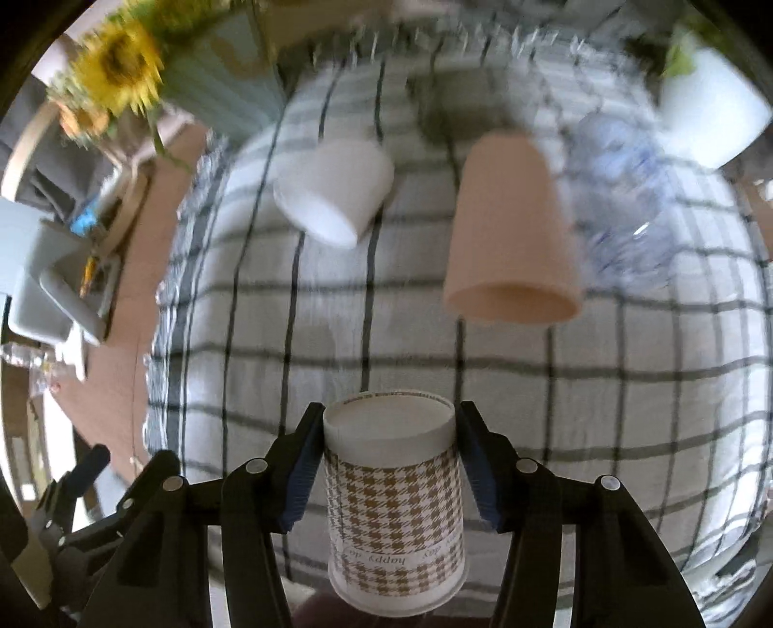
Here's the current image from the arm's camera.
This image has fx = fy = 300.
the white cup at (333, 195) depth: 6 in
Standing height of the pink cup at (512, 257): 3 in
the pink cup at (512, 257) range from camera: 5 in
